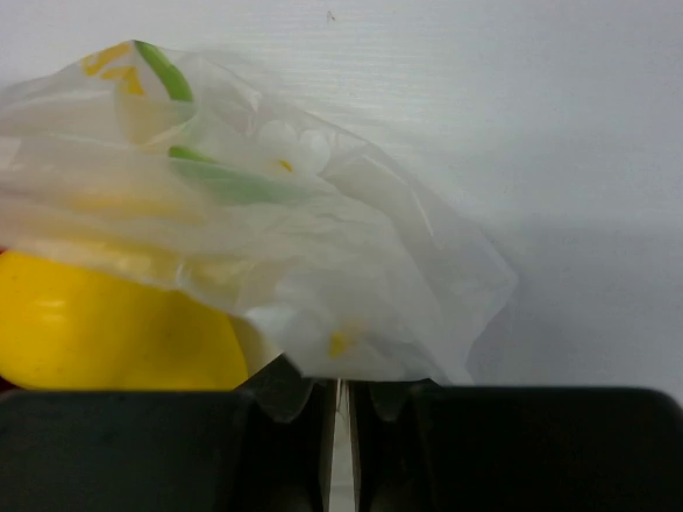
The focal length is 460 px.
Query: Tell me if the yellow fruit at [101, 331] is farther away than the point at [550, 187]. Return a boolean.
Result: false
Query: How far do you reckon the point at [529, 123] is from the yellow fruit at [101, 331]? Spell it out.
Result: fifteen centimetres
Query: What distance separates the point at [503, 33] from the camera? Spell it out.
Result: seventeen centimetres
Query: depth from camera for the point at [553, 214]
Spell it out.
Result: sixteen centimetres
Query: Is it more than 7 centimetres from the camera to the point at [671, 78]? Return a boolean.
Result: true
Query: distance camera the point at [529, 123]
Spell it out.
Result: sixteen centimetres
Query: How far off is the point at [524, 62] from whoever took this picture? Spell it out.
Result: seventeen centimetres
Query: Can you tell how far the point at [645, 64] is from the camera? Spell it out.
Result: sixteen centimetres
